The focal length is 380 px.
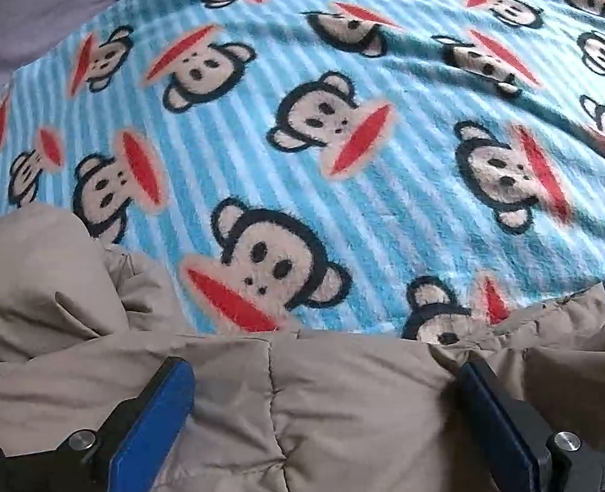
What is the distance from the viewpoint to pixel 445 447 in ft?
0.352

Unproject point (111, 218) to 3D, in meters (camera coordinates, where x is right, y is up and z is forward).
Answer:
(-0.119, 0.018, 0.216)

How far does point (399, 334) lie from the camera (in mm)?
178

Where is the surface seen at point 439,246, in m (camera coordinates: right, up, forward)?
(0.072, 0.000, 0.192)

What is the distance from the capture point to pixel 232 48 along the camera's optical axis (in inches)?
10.19

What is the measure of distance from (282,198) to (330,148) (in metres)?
0.044

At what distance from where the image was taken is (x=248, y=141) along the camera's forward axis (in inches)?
8.99

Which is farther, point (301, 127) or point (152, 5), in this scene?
point (152, 5)

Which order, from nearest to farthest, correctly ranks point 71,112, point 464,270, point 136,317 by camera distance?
point 136,317
point 464,270
point 71,112

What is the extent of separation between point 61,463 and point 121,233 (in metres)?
0.169

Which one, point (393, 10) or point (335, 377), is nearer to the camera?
point (335, 377)

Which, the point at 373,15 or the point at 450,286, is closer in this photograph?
the point at 450,286

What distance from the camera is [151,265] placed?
0.624 feet

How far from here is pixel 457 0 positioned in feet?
0.915

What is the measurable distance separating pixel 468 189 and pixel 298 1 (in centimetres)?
22.2

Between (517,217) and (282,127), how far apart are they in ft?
0.499

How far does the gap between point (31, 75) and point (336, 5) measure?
30.7cm

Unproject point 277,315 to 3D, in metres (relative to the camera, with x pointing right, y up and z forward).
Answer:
(-0.012, -0.034, 0.186)

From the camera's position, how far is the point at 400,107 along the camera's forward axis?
9.16 inches

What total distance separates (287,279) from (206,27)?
0.224 metres

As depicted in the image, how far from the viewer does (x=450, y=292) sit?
183 millimetres

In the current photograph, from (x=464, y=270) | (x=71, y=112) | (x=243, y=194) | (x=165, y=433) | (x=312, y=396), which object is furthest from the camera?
(x=71, y=112)

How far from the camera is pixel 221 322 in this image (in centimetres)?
18.6
